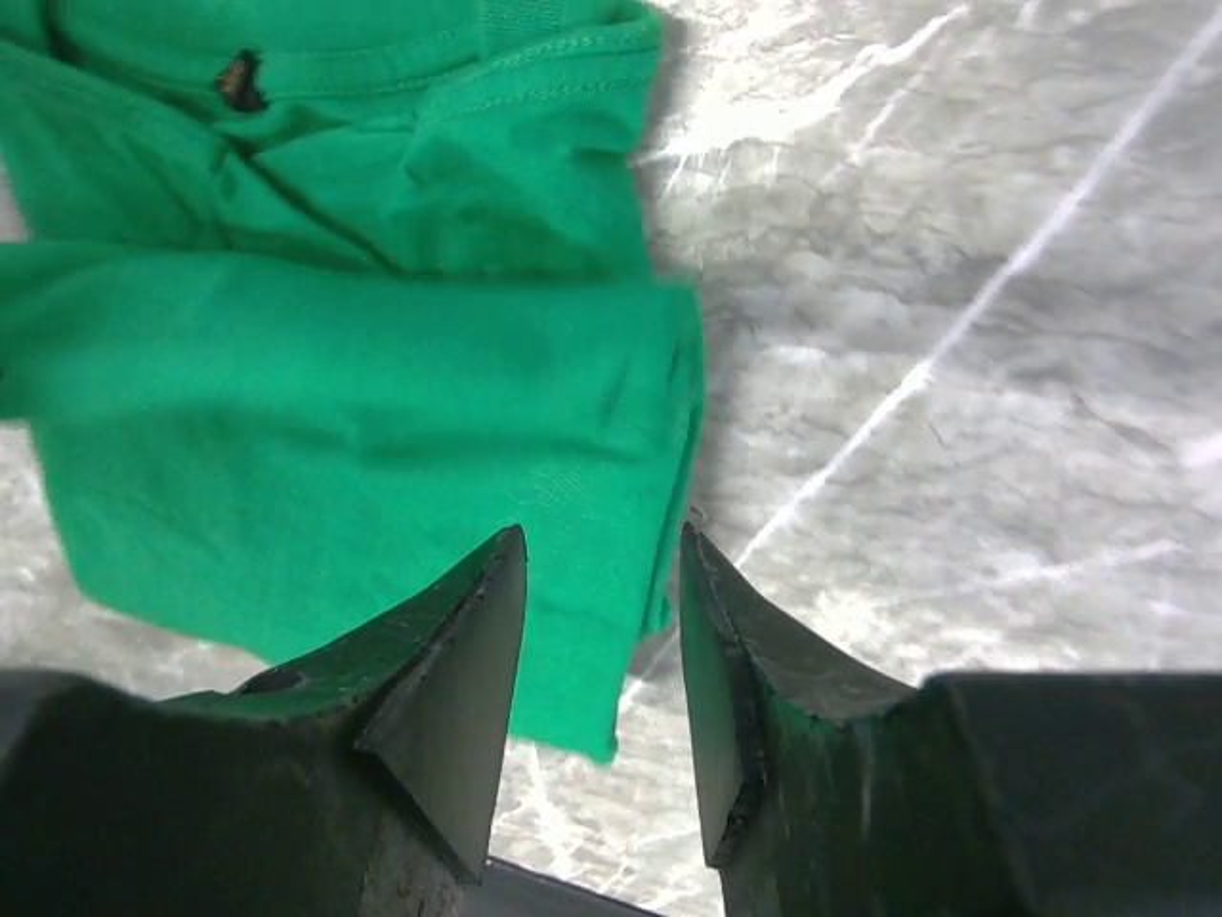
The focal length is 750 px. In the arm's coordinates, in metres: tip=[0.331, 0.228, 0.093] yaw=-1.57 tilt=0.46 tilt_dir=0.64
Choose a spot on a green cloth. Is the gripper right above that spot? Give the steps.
Green cloth: at (346, 325)
Going straight down, the gripper lands at: (656, 446)
Gap right in the image ≈ -0.079 m
Gap up in the image ≈ 0.026 m
Image right, in the arm's axes = (cos(yaw), sin(yaw)) = (cos(-1.57), sin(-1.57)) = (0.001, -1.000)
Image up, in the arm's axes = (-sin(yaw), cos(yaw)) = (1.000, 0.001)
Move = gap right × image right + gap up × image up = -0.079 × (0.001, -1.000) + 0.026 × (1.000, 0.001) = (0.026, 0.079) m
New position = tip + move = (0.331, 0.228) + (0.026, 0.079) = (0.357, 0.307) m
Distance to move = √(0.026² + 0.079²) = 0.083 m
Lined up (within 0.02 m)? 0.083 ≥ 0.02, so no
